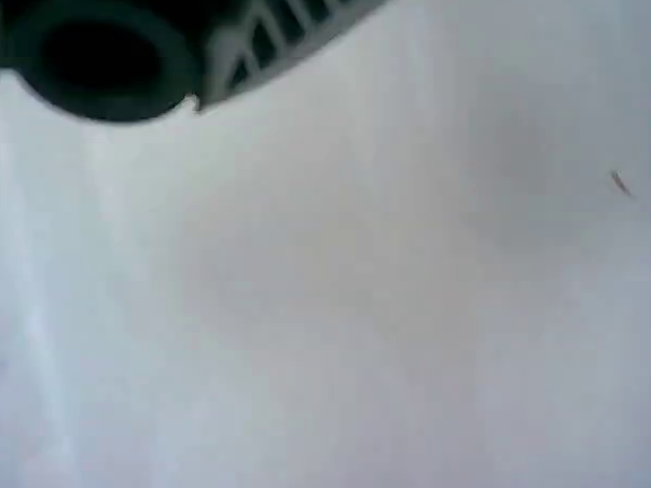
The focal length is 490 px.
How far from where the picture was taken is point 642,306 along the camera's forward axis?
20.0 cm

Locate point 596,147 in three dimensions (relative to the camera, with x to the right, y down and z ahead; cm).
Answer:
(10.8, -3.9, 19.9)

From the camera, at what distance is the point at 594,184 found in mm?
200

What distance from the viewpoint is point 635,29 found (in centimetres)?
19.3

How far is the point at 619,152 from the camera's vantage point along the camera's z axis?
198 millimetres

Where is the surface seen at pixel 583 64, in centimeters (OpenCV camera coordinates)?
(10.2, -7.2, 19.7)

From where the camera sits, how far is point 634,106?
0.196 meters

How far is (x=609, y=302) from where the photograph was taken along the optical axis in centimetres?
20.2

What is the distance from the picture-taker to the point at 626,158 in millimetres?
197

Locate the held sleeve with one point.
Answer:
(100, 55)

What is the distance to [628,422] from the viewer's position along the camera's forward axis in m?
0.204
